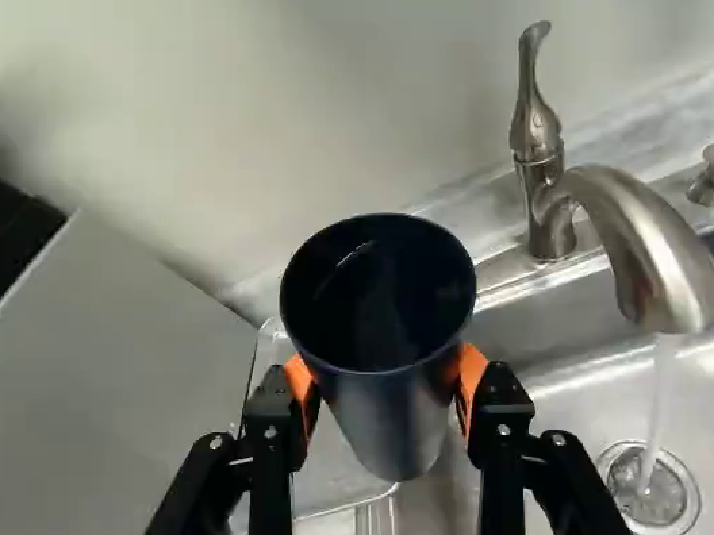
Question: How much more remote from the camera is point column 560, row 83 than the faucet at pixel column 657, row 254 in inches? Digits only.
Answer: 8.5

Question: Which one's nearer, point column 601, row 19 or point column 701, row 288?
Answer: point column 701, row 288

Question: Point column 41, row 411 further away than the tray at pixel column 323, row 482?
Answer: No.

Question: Note to self: check how much farther point column 133, row 192 is from the camera than point column 503, row 43. Give it in inches. Digits only.
Answer: 4.5

Question: Based on this photo, what's the distance between the tray at pixel column 323, row 482 and the faucet at pixel column 657, row 254 in inches? Digits only.
Answer: 15.5

Question: What's the camera's distance to point column 49, row 151 in inches? Digits only.
Answer: 16.8

Question: Taking depth into account, what's the distance between point column 560, row 83 and point column 503, row 43 in inches? Digits only.
Answer: 3.5

Question: Measure how far point column 49, row 151 and point column 601, row 19 are from each other. Give it in inches. Digits only.
Answer: 25.7

